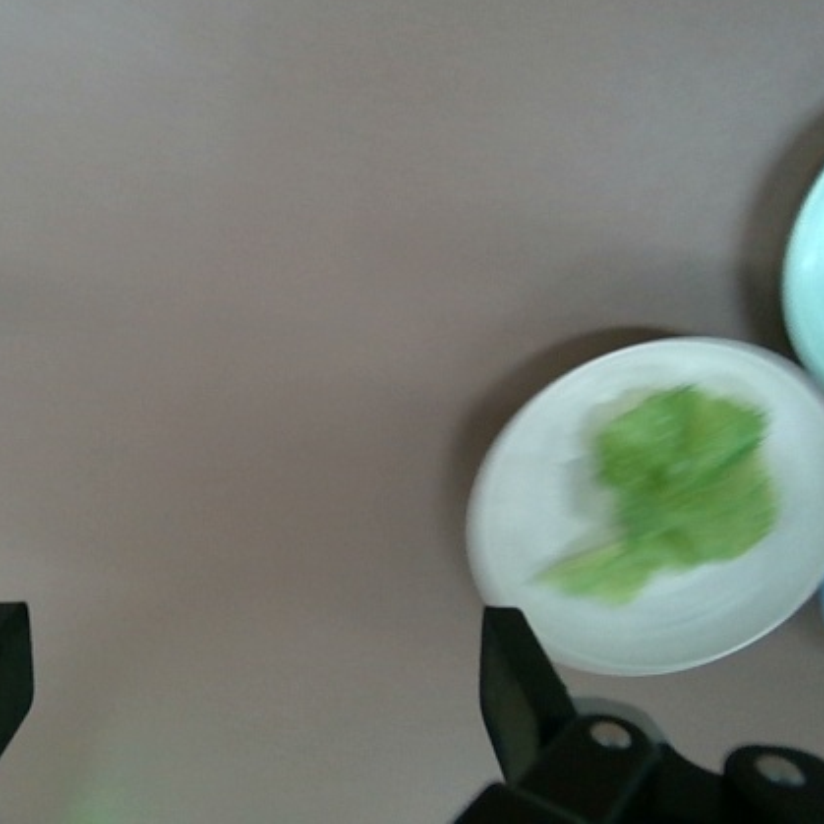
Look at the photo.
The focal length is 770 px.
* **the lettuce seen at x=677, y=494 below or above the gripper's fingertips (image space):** above
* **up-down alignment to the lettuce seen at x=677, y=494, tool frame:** down by 1.8 in
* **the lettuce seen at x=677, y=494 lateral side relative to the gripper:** right
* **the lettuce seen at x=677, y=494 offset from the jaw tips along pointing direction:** 11.8 in
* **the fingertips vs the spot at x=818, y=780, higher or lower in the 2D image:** higher
